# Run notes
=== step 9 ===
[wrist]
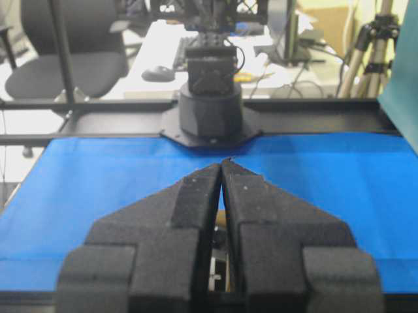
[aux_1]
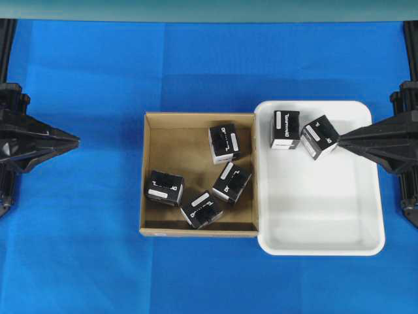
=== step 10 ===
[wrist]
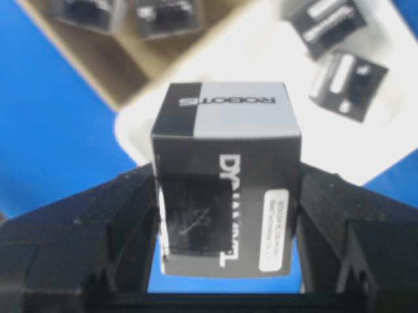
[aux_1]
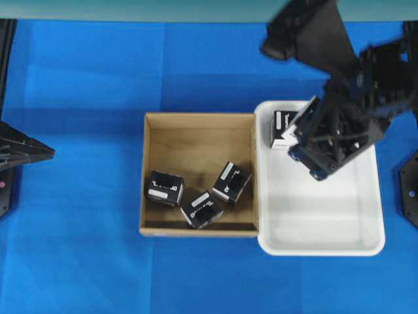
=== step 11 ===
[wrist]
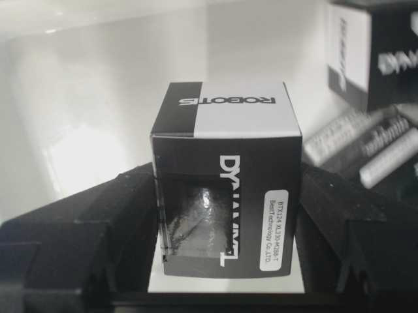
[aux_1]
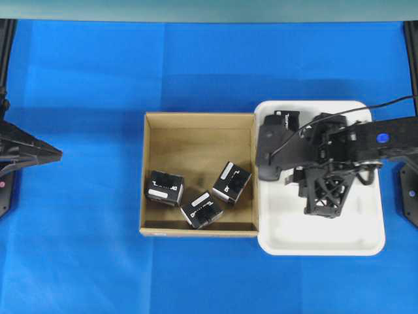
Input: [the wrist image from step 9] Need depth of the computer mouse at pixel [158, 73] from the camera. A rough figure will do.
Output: 125 cm
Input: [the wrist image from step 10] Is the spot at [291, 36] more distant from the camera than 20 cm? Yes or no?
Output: Yes
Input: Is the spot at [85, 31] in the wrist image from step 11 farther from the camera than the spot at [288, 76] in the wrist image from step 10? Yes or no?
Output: No
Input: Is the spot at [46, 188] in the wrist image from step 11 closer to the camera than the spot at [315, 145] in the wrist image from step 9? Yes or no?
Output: Yes
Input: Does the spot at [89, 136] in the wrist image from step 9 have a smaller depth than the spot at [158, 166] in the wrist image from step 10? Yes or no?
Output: No
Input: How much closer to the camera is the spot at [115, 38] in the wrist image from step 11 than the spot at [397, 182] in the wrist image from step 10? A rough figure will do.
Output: 25 cm
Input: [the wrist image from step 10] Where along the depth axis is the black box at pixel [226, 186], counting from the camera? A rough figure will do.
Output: 11 cm
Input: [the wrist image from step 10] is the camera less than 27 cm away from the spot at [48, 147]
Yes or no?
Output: No
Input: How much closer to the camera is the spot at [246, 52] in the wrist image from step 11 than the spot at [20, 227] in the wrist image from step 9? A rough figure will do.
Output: 35 cm
